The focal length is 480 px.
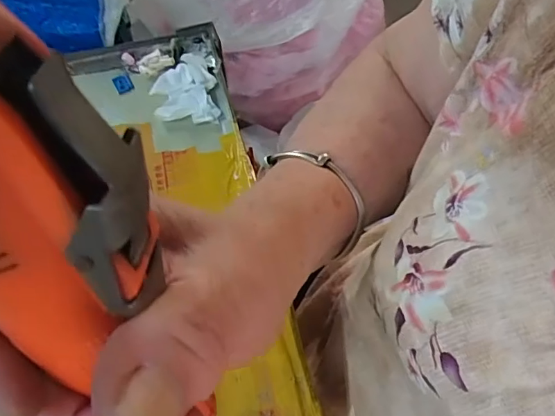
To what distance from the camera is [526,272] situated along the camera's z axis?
0.470 ft

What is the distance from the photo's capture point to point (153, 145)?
0.41m

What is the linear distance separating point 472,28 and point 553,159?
82 millimetres

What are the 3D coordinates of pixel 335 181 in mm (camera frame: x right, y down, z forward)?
(28, -13, 231)

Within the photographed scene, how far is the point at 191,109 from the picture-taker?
0.42 metres

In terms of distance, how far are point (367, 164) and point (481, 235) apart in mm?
98

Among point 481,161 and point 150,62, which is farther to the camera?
point 150,62

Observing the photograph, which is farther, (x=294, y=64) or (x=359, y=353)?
(x=294, y=64)

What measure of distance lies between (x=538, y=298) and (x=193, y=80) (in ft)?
1.17

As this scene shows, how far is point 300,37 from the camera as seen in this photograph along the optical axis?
30.24 inches

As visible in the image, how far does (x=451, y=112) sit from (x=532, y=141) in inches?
2.57

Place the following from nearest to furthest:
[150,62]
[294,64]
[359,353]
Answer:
[359,353], [150,62], [294,64]

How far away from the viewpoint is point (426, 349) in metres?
0.17

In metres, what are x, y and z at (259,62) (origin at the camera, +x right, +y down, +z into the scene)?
(-0.031, -0.243, 0.805)

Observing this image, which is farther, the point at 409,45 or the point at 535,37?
the point at 409,45

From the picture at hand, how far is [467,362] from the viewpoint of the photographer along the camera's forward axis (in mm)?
157

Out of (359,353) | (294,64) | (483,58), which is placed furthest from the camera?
(294,64)

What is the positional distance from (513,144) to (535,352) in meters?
0.07

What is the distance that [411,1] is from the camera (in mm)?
1848

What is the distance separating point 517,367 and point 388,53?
21.9 cm

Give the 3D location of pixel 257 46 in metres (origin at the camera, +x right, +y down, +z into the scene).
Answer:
(-0.032, -0.251, 0.747)

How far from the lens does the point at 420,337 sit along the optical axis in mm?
175

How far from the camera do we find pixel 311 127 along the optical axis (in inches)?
10.79
